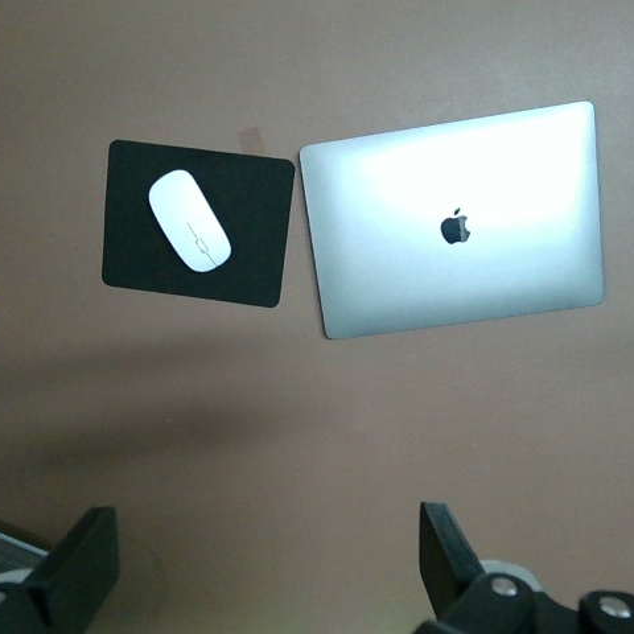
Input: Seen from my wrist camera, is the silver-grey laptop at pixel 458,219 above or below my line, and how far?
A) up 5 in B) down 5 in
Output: A
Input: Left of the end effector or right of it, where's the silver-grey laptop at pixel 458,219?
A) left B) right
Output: B
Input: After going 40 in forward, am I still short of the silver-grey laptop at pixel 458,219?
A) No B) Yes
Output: A
